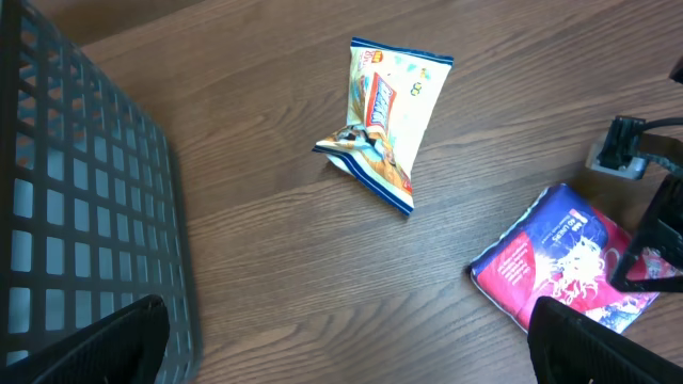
[request] Do you know how far the fingertips are from the grey basket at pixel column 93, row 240?
A. 26.5 centimeters
B. 46.0 centimeters
C. 138.2 centimeters
D. 79.7 centimeters
[reply] A.
